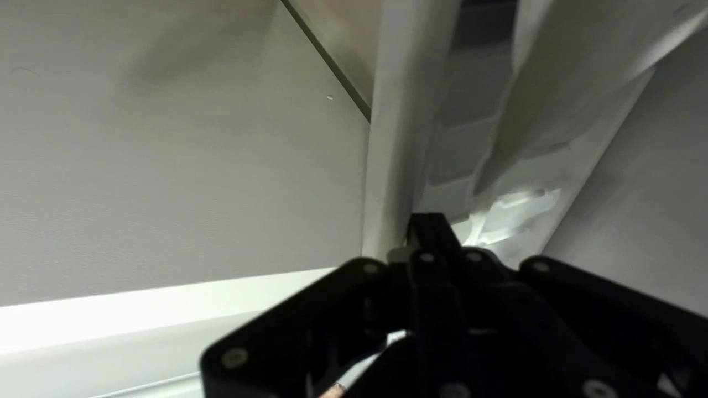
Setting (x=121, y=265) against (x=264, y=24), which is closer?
(x=121, y=265)

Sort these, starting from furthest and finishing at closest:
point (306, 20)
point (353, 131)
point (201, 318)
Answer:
1. point (306, 20)
2. point (353, 131)
3. point (201, 318)

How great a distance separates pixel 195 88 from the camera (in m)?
0.605

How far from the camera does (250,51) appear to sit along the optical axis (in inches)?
30.67

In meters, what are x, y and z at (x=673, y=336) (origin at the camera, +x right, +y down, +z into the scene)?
(0.072, 0.031, 0.093)

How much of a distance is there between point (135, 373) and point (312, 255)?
197mm

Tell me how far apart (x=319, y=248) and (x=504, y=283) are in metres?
0.361

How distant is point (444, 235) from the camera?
5.69 inches

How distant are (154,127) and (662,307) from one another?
1.740 feet

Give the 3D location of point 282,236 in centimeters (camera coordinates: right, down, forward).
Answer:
(-8.2, 4.1, 45.0)

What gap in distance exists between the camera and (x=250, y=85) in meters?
0.678

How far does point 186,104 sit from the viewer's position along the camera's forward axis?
0.566m

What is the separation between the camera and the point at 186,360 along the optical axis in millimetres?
394

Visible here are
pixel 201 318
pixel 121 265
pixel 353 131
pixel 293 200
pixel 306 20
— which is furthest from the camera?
pixel 306 20

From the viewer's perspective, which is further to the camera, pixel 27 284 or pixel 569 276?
pixel 27 284

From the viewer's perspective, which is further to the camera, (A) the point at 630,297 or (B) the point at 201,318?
(B) the point at 201,318

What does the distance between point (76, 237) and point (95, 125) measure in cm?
17.2

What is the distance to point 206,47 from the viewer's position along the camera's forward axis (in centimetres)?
71.7

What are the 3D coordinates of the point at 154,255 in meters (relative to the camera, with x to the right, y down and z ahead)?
(-0.185, 0.051, 0.372)

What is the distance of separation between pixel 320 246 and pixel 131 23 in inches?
21.13

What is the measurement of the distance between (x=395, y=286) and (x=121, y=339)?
36.5 centimetres

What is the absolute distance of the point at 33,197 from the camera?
0.370m

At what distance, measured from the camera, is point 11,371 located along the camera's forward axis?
0.335 metres
